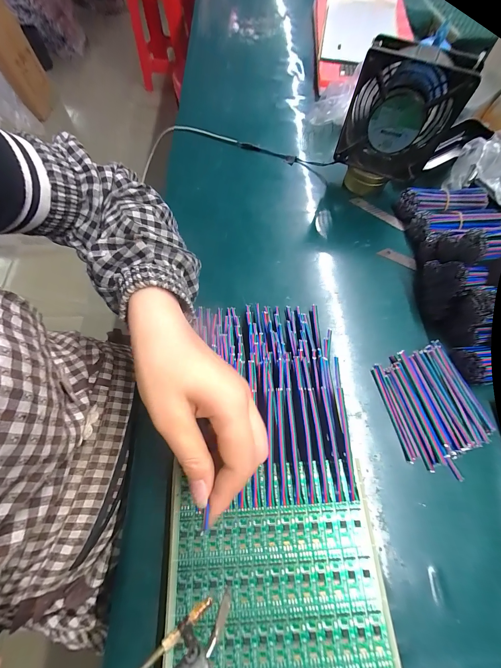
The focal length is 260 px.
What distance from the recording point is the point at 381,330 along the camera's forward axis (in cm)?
31.8

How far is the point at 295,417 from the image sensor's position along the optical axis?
24.8cm

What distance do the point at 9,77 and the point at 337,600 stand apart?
232.0 centimetres

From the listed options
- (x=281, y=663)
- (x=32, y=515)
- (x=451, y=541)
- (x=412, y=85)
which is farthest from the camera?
(x=412, y=85)

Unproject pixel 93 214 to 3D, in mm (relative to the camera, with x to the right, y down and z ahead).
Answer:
(-145, -110, 238)

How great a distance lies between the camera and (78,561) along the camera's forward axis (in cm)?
25.6

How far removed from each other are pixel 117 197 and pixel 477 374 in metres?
0.41

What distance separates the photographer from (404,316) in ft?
1.07

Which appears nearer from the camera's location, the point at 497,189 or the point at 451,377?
the point at 451,377

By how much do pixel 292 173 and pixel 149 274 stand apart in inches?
13.27

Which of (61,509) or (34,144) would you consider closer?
(34,144)

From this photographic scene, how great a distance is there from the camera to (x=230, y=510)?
0.22 metres

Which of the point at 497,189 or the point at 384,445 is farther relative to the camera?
the point at 497,189

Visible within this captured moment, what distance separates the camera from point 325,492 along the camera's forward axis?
8.87 inches

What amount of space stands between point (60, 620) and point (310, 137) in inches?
29.30

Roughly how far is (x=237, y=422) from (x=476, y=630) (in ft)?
0.89

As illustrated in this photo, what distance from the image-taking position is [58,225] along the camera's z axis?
0.763 ft

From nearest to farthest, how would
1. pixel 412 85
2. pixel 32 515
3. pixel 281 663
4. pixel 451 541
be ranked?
pixel 281 663
pixel 32 515
pixel 451 541
pixel 412 85

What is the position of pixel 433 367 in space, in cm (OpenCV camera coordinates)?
(19.8, 3.7, 27.8)

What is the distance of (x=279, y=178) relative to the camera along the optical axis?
0.41 m

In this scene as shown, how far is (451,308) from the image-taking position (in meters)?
0.29

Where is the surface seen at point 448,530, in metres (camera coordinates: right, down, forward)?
(0.181, 0.179, 0.235)

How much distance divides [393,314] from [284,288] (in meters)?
0.14
